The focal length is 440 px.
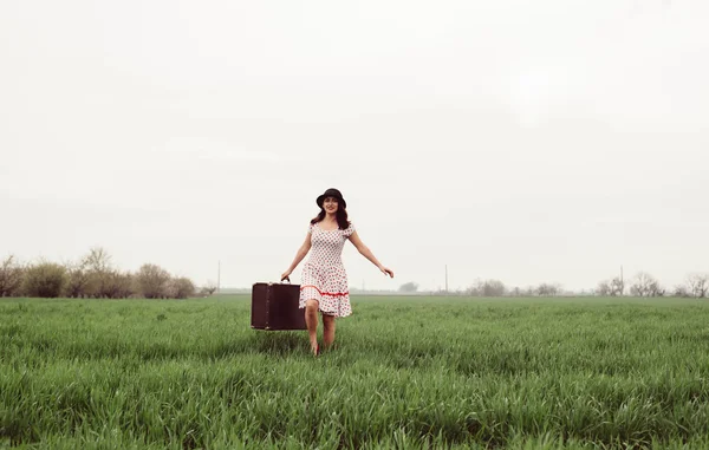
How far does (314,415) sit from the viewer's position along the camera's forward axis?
3123 millimetres

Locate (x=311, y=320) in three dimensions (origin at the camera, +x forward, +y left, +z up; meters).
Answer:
(5.92, 0.58, -1.28)

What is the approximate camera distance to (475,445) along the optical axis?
2.64 meters

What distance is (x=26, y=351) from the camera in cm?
510

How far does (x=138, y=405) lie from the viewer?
332 cm

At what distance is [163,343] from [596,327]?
28.9ft

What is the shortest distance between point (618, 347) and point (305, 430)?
228 inches

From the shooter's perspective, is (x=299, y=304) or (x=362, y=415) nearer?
(x=362, y=415)

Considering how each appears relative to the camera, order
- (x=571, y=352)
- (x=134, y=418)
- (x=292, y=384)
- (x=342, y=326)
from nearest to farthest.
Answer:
(x=134, y=418)
(x=292, y=384)
(x=571, y=352)
(x=342, y=326)

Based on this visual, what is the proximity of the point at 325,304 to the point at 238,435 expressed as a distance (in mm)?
3342

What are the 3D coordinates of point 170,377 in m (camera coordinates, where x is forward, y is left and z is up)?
(3.88, 1.62, -1.34)

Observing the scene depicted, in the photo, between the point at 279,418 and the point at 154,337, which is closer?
the point at 279,418

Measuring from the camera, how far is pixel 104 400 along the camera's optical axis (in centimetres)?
327

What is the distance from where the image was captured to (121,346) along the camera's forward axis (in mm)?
5812

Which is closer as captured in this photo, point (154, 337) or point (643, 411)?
point (643, 411)

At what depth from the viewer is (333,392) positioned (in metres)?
3.49

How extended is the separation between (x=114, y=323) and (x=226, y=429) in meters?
7.52

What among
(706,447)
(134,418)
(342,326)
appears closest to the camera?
(706,447)

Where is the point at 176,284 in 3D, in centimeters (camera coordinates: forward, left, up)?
(5397, 2172, -722)

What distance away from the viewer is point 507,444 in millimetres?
2799

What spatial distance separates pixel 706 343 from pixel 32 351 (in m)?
9.64

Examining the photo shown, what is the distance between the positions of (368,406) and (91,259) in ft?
184

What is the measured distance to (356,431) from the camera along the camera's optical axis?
2.95m
